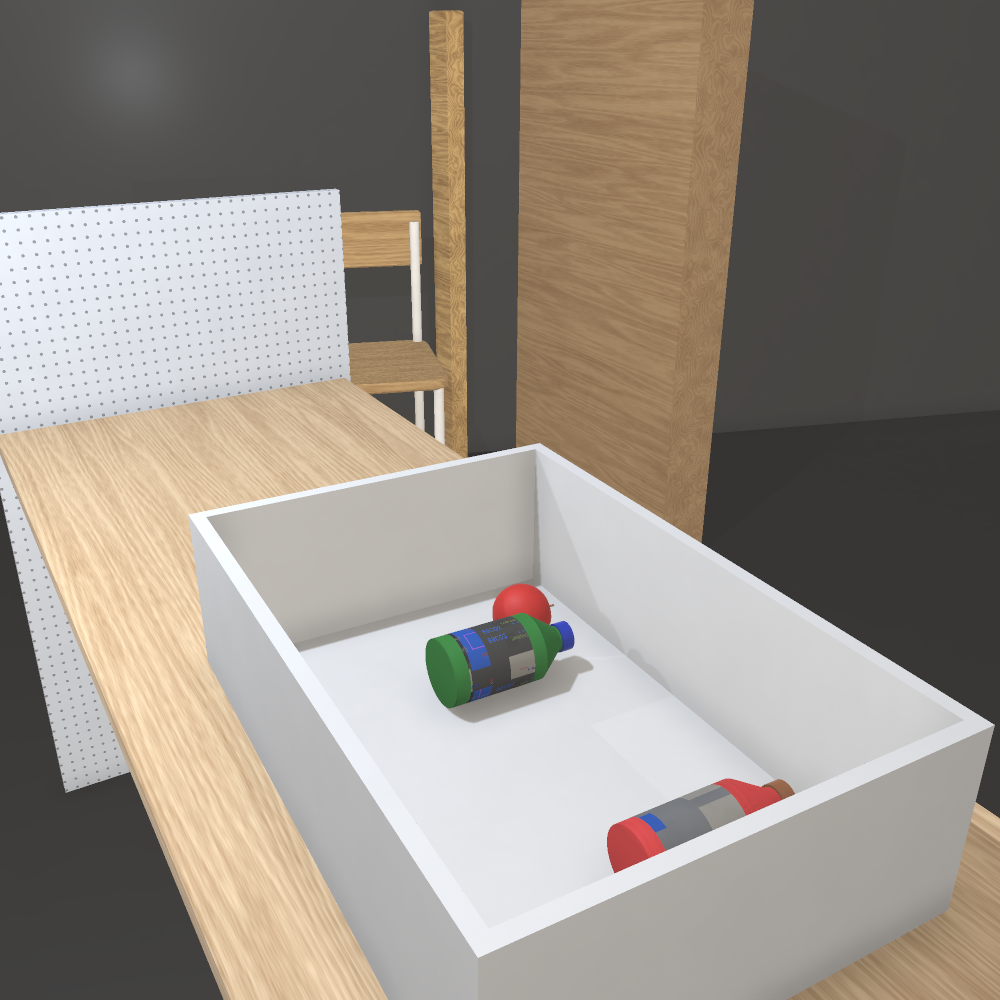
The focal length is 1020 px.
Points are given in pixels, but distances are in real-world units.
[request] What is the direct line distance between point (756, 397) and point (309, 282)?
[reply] 2.27 metres
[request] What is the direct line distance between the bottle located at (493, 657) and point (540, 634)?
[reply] 0.06 metres
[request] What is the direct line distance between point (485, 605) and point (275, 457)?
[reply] 0.56 metres
